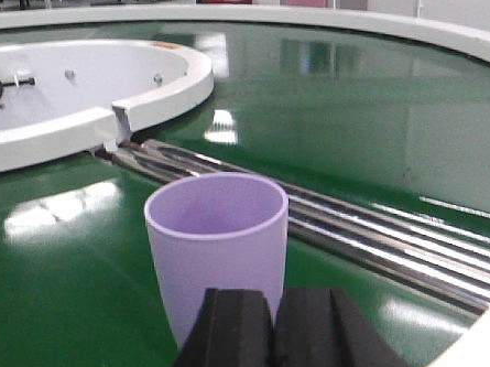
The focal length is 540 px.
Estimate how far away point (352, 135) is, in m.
0.661
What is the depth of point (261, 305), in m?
0.111
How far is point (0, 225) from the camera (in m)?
0.488
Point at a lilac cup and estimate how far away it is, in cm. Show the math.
Pixel: (217, 250)
Opposite edges: (155, 268), (286, 239)
Size in the image = sqrt((286 - 155)^2 + (268 - 239)^2) = 134 px
Real size: about 7.0 cm
Distance from the camera = focal length * real size / size in the image = 540 * 7.0 / 134 = 28.2 cm
